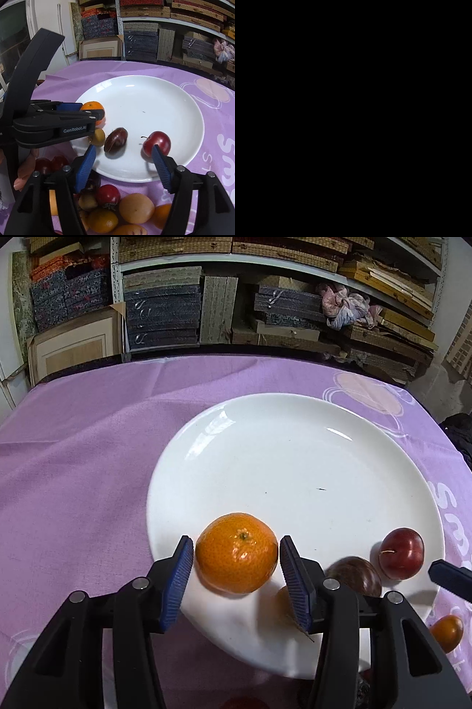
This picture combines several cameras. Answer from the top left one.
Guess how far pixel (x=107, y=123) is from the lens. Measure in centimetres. 21.8 cm
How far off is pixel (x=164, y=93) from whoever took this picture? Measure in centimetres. 25.0 cm
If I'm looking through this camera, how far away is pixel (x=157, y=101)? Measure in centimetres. 24.6 cm
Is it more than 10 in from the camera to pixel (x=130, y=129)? no
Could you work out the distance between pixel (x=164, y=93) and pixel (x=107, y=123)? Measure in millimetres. 154 mm
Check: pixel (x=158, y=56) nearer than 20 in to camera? no
